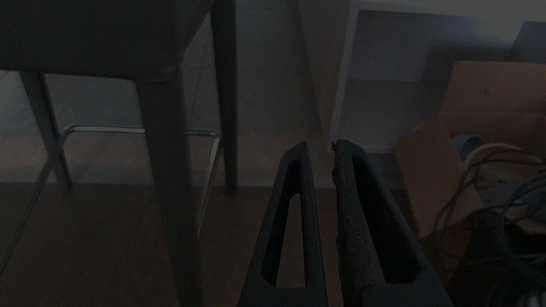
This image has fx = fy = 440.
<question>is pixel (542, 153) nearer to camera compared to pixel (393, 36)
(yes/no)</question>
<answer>yes</answer>
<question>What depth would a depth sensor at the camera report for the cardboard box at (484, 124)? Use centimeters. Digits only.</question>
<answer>98.3</answer>
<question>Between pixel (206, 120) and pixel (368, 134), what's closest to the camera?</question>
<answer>pixel (368, 134)</answer>
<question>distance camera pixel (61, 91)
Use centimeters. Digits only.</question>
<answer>134.3</answer>
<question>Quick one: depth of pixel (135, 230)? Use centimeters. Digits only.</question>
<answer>94.0</answer>
